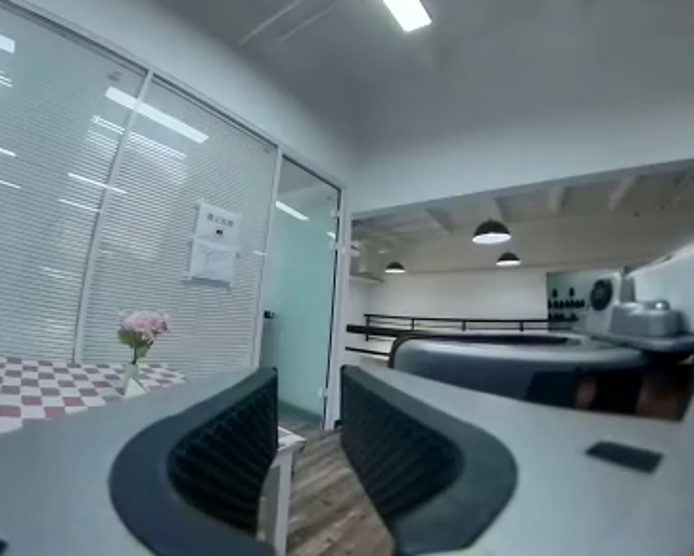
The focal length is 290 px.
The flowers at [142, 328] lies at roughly 827 mm from the camera.
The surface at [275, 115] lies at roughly 2026 mm from the camera.
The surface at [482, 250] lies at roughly 5651 mm from the camera.
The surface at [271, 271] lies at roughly 2049 mm from the camera.
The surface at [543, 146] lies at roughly 2017 mm from the camera.
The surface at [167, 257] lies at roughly 1399 mm from the camera.
